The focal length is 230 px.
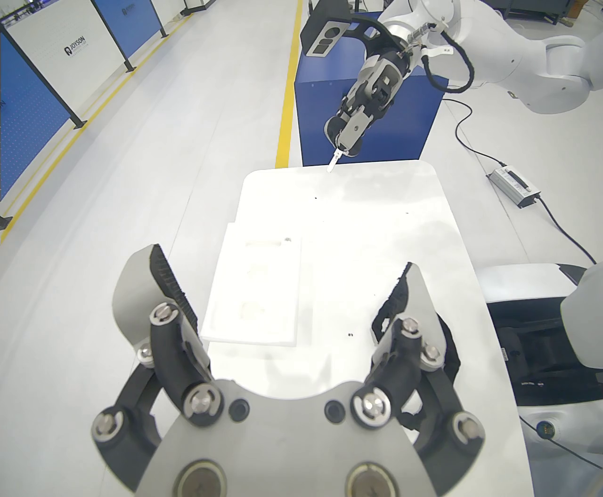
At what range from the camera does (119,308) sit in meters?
0.079

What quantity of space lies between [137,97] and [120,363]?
314.9cm

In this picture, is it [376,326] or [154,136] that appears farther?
[154,136]

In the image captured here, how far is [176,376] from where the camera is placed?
0.217ft

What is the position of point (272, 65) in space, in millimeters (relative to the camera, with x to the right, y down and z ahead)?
(-187, -2190, 2540)

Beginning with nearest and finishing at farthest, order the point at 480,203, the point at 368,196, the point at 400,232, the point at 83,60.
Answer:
the point at 400,232 < the point at 368,196 < the point at 480,203 < the point at 83,60

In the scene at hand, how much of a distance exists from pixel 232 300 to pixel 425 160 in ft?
5.428

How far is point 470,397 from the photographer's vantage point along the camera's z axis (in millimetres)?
381

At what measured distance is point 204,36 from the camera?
11.651ft

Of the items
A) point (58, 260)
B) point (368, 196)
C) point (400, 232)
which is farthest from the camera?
point (58, 260)

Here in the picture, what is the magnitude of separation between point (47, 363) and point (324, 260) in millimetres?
1648

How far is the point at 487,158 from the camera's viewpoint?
4.759 ft

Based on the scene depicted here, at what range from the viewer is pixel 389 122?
0.659 metres

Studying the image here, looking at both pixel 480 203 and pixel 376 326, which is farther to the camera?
pixel 480 203

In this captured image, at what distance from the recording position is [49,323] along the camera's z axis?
1258 millimetres

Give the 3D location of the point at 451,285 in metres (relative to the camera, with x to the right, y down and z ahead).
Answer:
(0.362, 0.073, 0.489)

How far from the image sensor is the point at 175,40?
3.707m

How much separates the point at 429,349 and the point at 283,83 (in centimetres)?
284.1

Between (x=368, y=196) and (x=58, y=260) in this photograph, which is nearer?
(x=368, y=196)

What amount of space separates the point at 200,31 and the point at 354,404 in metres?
5.657

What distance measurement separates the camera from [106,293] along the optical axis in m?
1.306

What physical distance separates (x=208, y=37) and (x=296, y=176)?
14.583ft

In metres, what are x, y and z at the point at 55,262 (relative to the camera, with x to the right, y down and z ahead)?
(-1.652, 0.070, 1.500)
